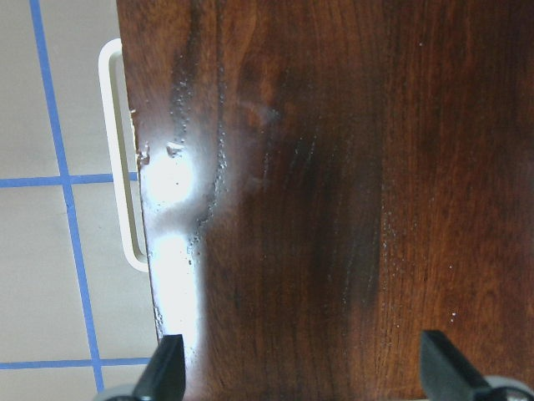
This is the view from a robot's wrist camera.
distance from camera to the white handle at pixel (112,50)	26 cm
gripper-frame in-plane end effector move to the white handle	12 cm left / 15 cm up
